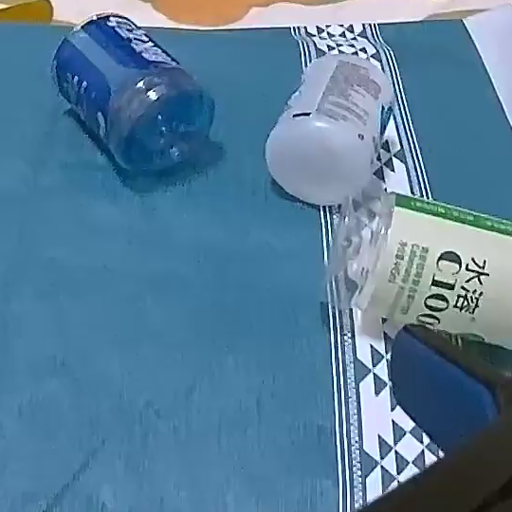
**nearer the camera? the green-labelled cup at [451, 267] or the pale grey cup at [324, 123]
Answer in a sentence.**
In this photo, of the green-labelled cup at [451, 267] and the pale grey cup at [324, 123], the one closer to the camera is the green-labelled cup.

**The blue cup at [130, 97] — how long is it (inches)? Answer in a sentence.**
The span of the blue cup at [130, 97] along its longest direction is 4.1 inches.

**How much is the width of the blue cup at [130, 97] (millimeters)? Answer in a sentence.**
The blue cup at [130, 97] is roughly 64 millimeters across.

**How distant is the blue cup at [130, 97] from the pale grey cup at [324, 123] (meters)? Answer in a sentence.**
The vector from the pale grey cup at [324, 123] to the blue cup at [130, 97] has a length of 0.101 meters.

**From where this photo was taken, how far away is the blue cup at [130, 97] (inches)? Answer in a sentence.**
The blue cup at [130, 97] appears at a camera distance of 14.4 inches.

